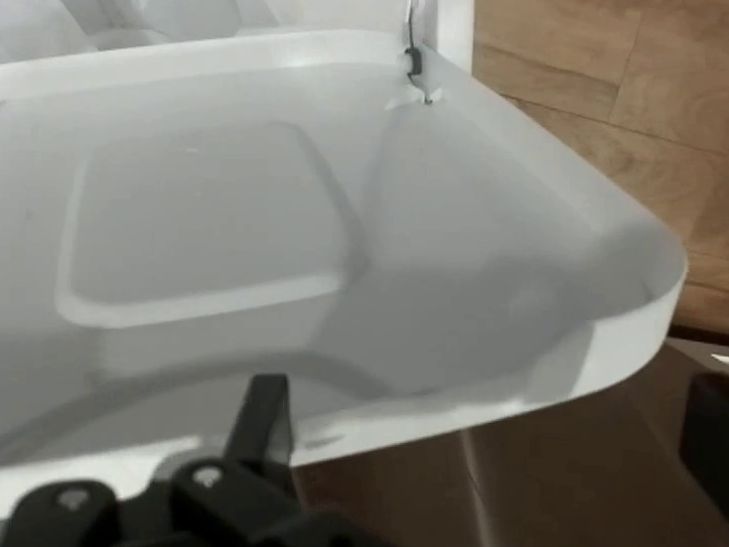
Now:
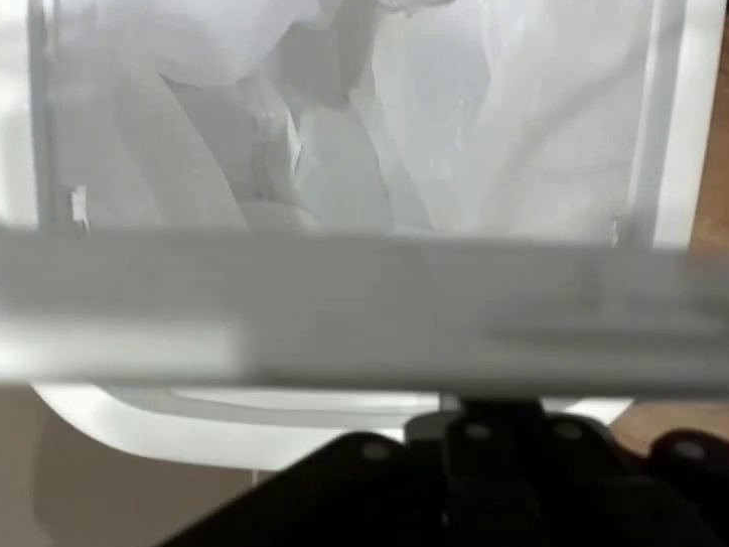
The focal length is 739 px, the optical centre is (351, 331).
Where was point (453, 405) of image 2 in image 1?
on the gripper
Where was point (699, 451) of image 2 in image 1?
on the gripper
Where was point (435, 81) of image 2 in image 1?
out of view
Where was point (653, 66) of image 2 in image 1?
out of view
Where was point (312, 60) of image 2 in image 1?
out of view
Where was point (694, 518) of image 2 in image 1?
on the gripper
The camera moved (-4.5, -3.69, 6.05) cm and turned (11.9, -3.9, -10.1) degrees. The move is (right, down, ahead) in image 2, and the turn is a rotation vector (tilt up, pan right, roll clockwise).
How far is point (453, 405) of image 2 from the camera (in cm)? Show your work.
Match in image 1: it moves with the camera, so can't triangulate
Depth ≈ 14.5 cm
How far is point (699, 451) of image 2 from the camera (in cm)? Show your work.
Match in image 1: it moves with the camera, so can't triangulate
Depth ≈ 12.0 cm
